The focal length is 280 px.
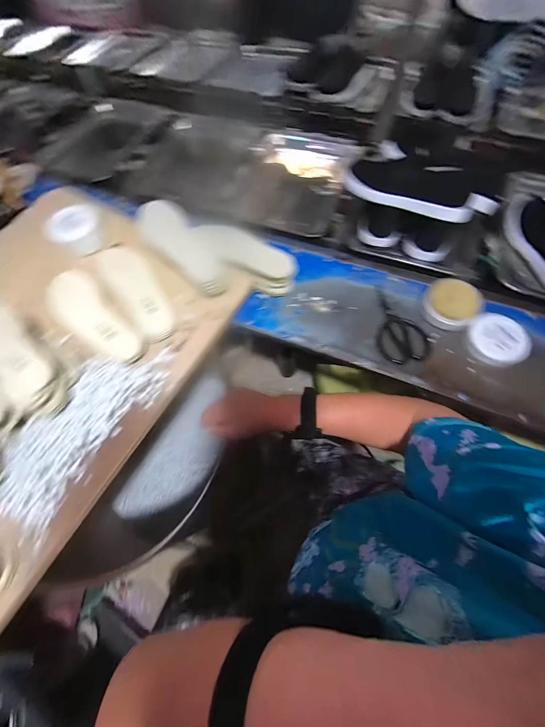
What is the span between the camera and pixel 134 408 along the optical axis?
19.59 inches

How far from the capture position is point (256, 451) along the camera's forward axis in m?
0.970

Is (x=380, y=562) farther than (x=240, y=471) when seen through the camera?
No

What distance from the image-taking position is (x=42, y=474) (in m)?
0.460

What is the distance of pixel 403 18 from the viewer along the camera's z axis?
100.0cm

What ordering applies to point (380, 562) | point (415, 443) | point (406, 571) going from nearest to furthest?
point (406, 571) < point (380, 562) < point (415, 443)

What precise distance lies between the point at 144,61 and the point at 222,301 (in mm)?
1296

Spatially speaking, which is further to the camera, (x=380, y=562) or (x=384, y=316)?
(x=384, y=316)

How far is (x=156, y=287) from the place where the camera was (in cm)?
57.3

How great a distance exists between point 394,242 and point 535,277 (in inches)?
11.91

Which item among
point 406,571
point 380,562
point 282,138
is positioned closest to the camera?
point 406,571

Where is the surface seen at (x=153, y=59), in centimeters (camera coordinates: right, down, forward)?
(-48.2, -123.5, 113.2)

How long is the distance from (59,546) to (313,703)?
49.6cm

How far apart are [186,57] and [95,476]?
5.391 ft

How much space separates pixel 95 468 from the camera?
46.5 centimetres

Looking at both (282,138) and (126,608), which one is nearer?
(282,138)

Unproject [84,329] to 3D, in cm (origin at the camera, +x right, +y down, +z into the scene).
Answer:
(-36.5, -6.6, 54.3)

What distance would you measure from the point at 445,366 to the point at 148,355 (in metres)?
0.595

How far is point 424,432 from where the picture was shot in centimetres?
29.8

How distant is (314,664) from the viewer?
0.391ft

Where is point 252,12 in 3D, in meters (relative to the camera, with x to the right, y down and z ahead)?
(-0.097, -1.720, 1.363)

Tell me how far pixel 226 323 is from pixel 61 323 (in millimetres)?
321

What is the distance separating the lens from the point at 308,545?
0.305m
